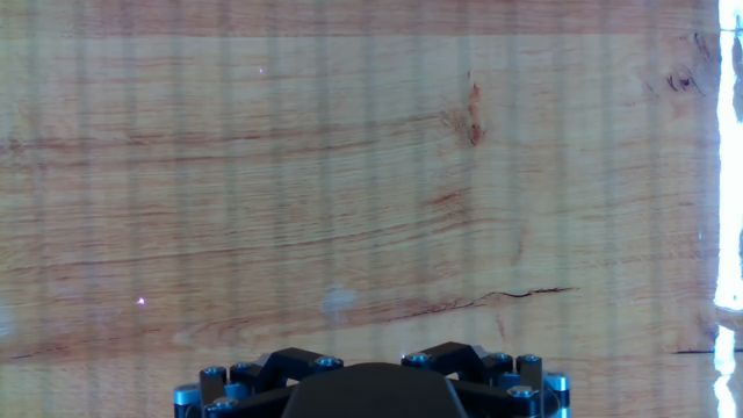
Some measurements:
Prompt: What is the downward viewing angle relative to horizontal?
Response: 89 degrees

